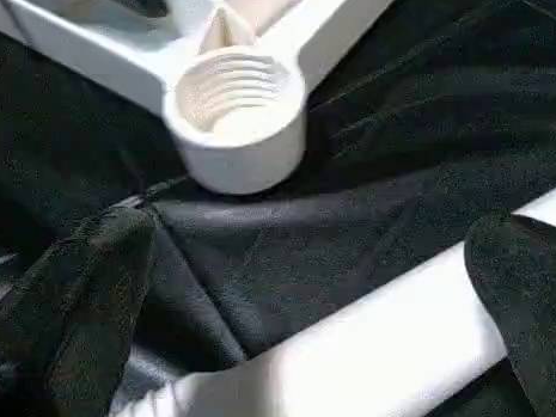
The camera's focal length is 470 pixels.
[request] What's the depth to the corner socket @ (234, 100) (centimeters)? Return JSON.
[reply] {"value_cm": 21.3}
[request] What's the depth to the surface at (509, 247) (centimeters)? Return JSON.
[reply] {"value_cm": 8.7}
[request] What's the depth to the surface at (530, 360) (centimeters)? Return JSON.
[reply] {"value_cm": 8.3}
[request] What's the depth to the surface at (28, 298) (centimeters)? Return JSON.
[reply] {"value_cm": 6.7}
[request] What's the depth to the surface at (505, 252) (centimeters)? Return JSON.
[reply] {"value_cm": 8.8}
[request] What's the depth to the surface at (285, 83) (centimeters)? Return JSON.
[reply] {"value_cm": 20.5}
